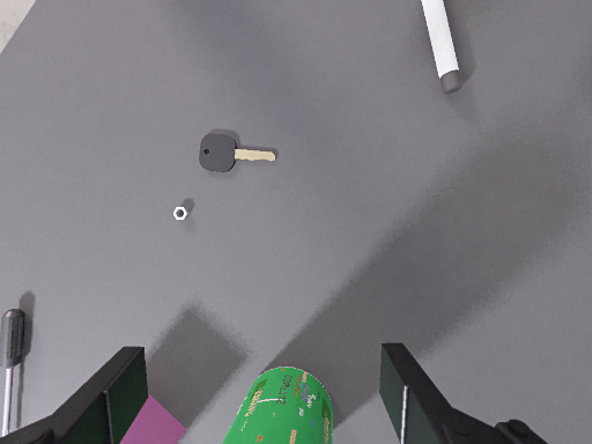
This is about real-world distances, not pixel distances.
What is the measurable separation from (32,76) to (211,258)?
214mm

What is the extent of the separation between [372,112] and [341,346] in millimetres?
172

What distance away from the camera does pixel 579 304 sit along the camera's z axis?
206 millimetres

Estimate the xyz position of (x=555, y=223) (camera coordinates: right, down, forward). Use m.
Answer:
(0.175, 0.001, 0.207)

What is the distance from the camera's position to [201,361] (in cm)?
24.1

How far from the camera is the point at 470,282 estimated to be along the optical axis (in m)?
0.215

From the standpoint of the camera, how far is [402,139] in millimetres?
219

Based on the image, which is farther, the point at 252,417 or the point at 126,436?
the point at 126,436

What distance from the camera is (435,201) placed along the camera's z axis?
21.7 centimetres

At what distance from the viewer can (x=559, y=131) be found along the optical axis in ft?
0.675

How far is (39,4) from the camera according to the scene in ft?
0.832

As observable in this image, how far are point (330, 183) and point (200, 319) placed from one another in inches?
5.73

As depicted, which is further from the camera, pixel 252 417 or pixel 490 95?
pixel 490 95

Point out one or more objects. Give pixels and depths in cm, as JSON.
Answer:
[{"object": "screwdriver", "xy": [10, 354], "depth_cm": 24.9}, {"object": "key", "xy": [226, 153], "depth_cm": 23.3}, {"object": "marker", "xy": [442, 45], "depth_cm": 20.3}, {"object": "nut", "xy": [177, 213], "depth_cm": 23.9}]

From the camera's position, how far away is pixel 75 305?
255mm

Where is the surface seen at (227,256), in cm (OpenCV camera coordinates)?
(-5.3, 2.6, 23.7)

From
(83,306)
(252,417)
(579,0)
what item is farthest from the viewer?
(83,306)

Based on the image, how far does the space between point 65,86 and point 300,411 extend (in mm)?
302
